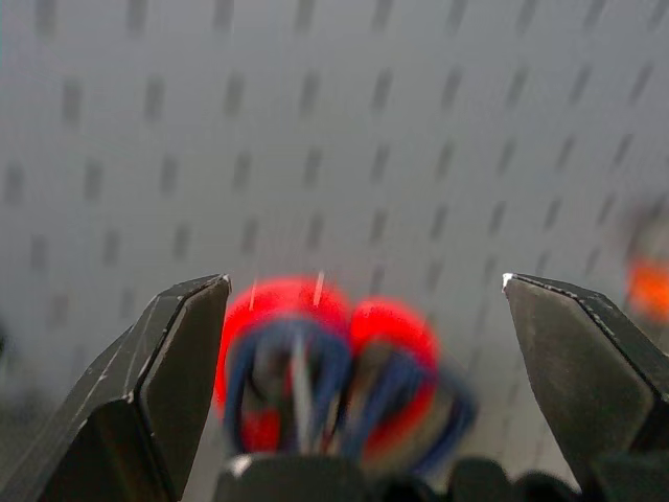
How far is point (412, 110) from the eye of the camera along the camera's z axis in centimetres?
16.6

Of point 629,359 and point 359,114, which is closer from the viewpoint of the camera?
point 629,359

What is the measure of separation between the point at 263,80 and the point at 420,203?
8.2 centimetres

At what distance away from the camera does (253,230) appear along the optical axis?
176 mm

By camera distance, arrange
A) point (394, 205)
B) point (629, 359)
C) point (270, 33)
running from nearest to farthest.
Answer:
point (629, 359), point (270, 33), point (394, 205)

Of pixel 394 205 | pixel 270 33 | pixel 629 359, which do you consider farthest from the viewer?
pixel 394 205

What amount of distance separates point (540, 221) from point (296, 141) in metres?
0.12

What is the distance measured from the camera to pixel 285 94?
156 millimetres

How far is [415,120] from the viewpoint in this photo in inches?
6.60

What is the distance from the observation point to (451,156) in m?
0.18

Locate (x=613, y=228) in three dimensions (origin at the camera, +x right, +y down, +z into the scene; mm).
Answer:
(138, -12, 202)

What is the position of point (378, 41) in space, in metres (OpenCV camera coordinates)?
(0.017, -0.079, 0.153)

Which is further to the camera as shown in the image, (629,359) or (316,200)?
(316,200)

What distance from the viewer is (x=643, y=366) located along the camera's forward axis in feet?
0.21

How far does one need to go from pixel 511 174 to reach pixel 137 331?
167mm

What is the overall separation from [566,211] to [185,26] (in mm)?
181

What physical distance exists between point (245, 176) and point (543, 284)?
11.8 cm

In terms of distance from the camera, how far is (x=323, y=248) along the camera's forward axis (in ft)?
0.60

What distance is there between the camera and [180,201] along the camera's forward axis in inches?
6.61

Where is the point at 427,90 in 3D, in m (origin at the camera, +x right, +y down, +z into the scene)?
(0.037, -0.065, 0.164)

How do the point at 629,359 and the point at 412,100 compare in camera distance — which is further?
the point at 412,100

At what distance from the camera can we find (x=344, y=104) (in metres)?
0.16

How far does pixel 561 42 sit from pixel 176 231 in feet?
0.58
